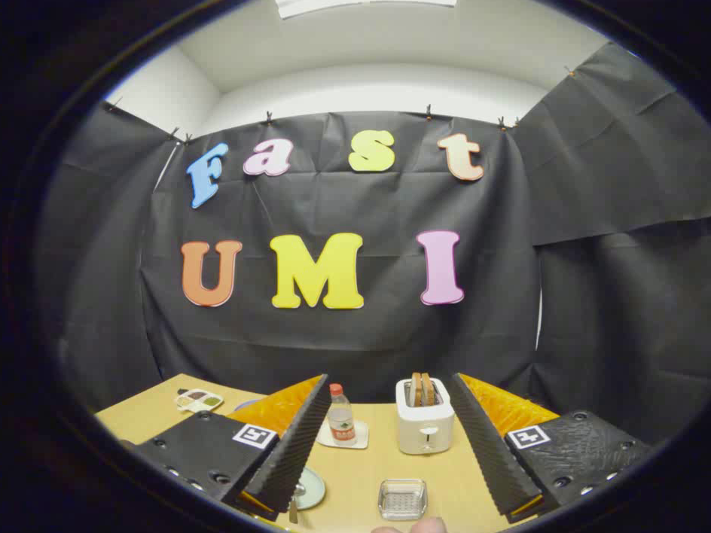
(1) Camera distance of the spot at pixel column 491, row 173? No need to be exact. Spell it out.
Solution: Thirty-three inches.
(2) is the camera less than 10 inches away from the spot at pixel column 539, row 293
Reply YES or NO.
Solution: NO.
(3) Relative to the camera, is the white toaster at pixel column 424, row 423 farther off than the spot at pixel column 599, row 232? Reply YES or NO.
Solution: NO.
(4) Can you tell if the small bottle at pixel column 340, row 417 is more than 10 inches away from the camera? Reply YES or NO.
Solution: YES.
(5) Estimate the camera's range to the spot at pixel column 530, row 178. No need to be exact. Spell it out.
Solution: Thirty inches.
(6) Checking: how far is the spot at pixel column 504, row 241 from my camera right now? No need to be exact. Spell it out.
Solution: Thirty-two inches.
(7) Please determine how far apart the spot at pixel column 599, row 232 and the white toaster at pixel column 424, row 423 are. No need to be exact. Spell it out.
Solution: Thirty inches.
